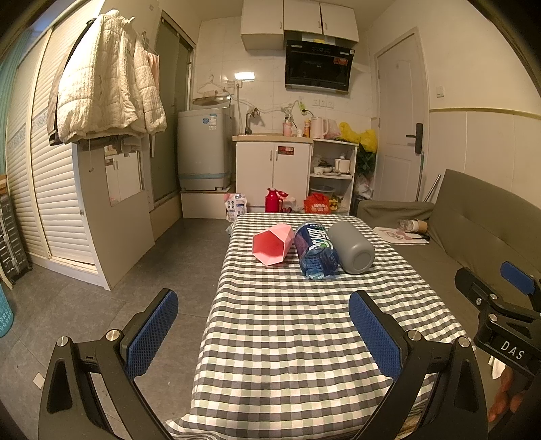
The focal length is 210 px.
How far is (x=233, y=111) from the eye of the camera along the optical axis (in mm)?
2073

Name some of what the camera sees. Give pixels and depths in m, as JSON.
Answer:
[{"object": "floor", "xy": [135, 305], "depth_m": 0.896}, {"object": "blue printed cup", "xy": [316, 250], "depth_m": 0.323}, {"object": "pink faceted cup", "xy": [272, 243], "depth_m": 0.383}, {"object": "checked table", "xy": [287, 338], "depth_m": 0.235}, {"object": "grey cup", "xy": [352, 246], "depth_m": 0.341}]

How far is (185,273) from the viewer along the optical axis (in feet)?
3.913

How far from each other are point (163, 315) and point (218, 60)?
8.993 ft

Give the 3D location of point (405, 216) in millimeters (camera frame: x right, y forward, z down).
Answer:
(879, 1064, -92)

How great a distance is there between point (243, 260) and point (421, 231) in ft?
3.881

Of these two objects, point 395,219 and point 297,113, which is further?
point 297,113

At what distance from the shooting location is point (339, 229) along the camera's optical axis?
396 mm

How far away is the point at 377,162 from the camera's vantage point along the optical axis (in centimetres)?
201.7

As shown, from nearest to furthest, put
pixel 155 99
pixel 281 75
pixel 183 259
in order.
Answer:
1. pixel 155 99
2. pixel 183 259
3. pixel 281 75

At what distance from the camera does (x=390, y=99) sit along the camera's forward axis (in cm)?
152.1

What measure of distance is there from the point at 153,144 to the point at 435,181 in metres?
2.127

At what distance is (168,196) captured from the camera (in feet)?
5.889

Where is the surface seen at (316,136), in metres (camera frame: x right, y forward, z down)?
(0.545, 1.910, -0.965)

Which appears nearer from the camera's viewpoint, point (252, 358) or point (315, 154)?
point (252, 358)

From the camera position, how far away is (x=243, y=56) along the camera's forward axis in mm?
1789

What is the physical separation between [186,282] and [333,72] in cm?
245.0

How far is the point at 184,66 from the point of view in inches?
66.35
